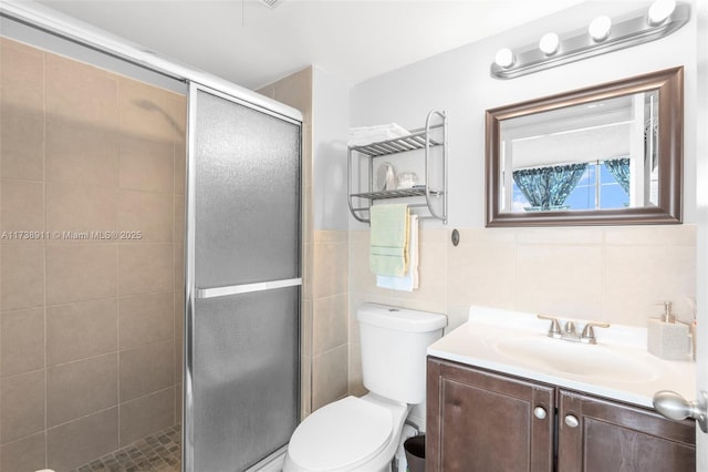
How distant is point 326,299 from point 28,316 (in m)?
1.44

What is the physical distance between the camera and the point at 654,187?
1.18 m

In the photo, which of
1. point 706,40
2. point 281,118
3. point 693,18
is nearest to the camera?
point 706,40

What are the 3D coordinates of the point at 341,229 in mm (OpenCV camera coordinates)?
(-76, -36, 2002)

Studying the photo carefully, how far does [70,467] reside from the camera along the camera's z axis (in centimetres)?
173

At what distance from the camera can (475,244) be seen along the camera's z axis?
1585 mm

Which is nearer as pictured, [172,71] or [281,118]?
[172,71]

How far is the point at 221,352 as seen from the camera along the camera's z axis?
1.47 metres

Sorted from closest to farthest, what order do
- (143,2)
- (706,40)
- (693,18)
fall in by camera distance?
(706,40), (693,18), (143,2)

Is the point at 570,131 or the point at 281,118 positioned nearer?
the point at 570,131

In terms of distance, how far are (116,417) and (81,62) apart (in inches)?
77.1

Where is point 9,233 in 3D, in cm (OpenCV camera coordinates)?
(-159, -1, 154)

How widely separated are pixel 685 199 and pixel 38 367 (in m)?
2.81

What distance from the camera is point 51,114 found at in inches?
65.7

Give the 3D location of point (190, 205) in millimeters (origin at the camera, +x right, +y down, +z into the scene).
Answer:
(-652, -122, 1336)

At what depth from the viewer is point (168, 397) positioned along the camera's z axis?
2.13m

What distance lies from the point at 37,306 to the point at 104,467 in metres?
0.93

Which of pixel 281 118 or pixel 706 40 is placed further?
pixel 281 118

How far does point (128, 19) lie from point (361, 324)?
174cm

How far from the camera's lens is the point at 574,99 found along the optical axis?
133 centimetres

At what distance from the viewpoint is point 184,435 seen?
134cm

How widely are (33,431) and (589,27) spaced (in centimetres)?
303

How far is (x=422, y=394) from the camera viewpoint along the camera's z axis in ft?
5.05
